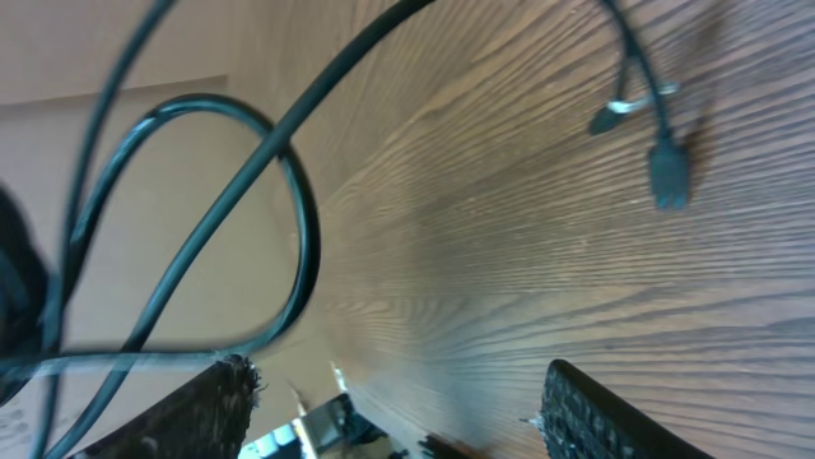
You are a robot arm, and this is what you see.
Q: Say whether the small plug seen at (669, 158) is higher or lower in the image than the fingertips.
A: higher
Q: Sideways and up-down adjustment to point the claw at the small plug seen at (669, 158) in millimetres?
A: right by 121mm; up by 21mm
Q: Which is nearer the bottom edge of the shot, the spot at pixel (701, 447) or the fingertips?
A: the spot at pixel (701, 447)
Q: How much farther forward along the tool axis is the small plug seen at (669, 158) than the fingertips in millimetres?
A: 113mm
